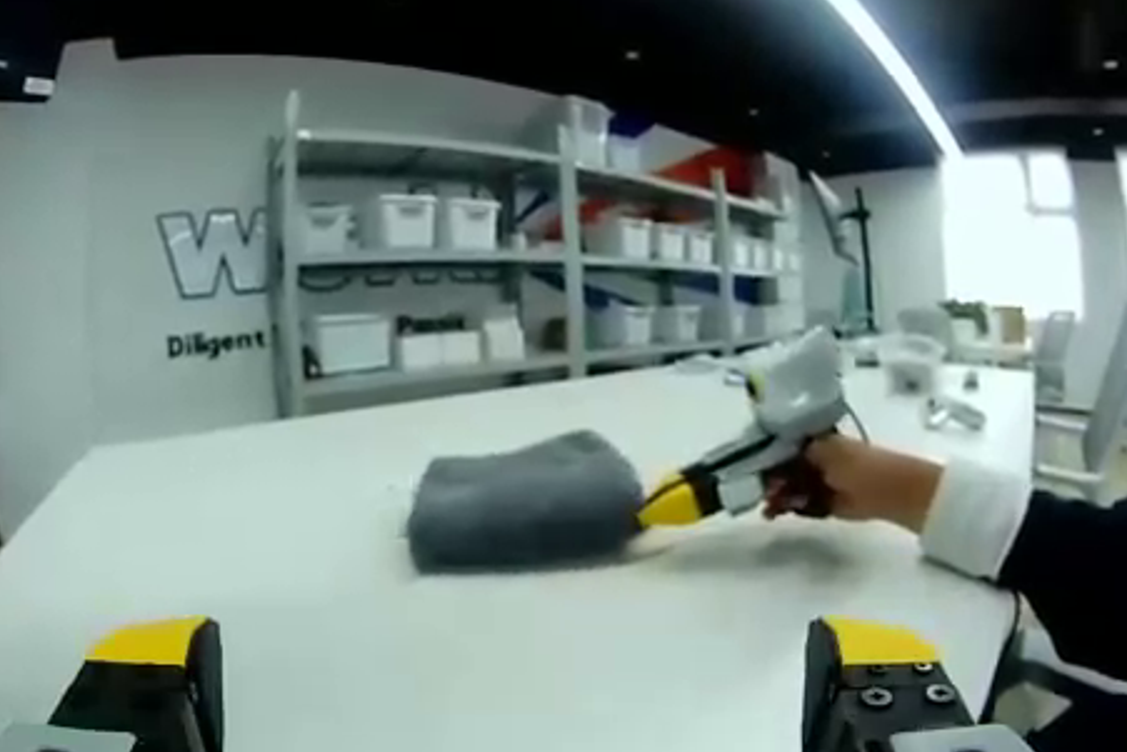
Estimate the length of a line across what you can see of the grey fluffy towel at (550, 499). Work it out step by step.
Real span ≈ 18.6 cm
Opposite edges: (408, 522), (640, 486)
Span in the image = √((640 − 408)² + (522 − 486)²) = 235 px
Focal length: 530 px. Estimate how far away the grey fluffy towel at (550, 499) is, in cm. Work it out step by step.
Distance from the camera = focal length × real span / span in the image = 530 × 18.6 / 235 = 41.9 cm
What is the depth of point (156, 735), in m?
0.061
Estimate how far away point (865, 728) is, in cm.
5.5
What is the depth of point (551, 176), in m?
3.069
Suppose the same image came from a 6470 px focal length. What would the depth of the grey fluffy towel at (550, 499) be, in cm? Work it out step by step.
Distance from the camera = focal length × real span / span in the image = 6470 × 18.6 / 235 = 512.1 cm
